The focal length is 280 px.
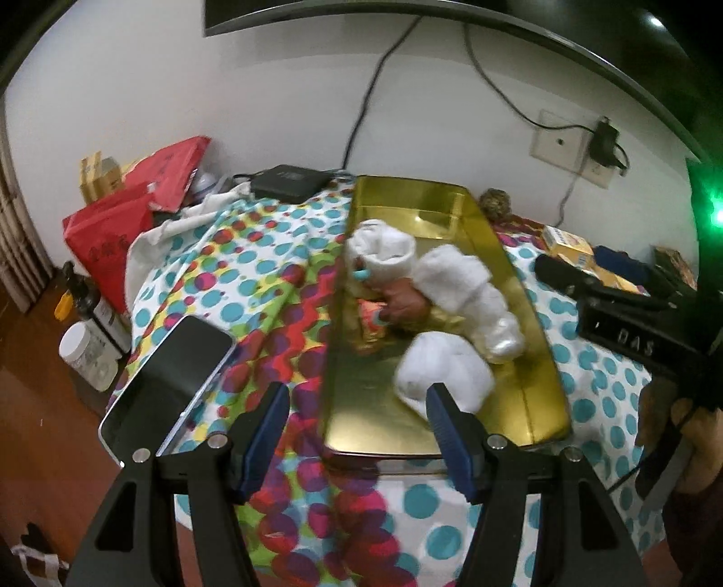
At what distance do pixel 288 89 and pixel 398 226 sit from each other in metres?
0.31

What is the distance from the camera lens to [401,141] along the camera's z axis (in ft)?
1.25

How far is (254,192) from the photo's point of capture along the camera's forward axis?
1.264 feet

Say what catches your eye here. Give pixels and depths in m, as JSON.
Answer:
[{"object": "gold tray", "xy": [533, 325], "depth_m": 0.181}, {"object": "dotted cloth", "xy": [253, 271], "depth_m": 0.281}]

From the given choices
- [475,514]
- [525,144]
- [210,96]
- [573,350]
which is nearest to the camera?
[475,514]

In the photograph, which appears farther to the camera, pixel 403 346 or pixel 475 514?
pixel 403 346

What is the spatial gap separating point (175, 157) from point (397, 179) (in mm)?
415

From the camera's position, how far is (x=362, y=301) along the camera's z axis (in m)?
0.21

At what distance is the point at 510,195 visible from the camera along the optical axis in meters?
0.39

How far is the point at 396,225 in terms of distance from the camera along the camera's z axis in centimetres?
34.6

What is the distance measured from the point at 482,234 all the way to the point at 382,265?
0.497 feet

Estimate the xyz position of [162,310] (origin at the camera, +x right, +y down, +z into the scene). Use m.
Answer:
(-0.202, -0.001, 0.236)

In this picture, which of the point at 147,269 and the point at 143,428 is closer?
the point at 143,428

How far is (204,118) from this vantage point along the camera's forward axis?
15.18 inches

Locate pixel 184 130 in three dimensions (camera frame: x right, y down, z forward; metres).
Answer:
(-0.365, -0.381, 0.405)

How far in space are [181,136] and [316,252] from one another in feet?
1.53

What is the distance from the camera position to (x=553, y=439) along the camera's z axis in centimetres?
11.8

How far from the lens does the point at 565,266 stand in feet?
0.40
